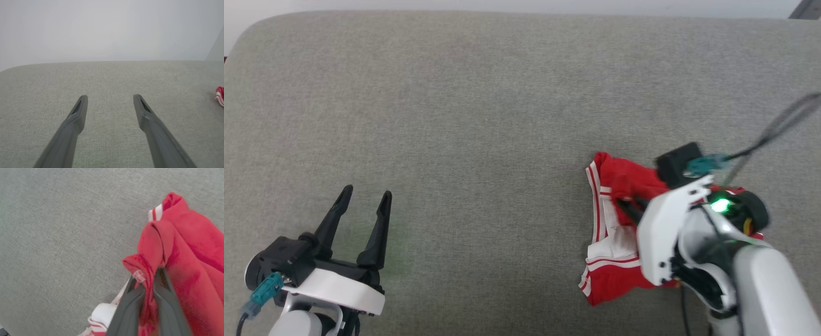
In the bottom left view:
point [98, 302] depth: 7.3 inches
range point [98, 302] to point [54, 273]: 2.6 inches
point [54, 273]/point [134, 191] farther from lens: point [54, 273]
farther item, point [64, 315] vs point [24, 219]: point [24, 219]
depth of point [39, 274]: 8.8 inches
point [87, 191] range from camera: 8.1 inches
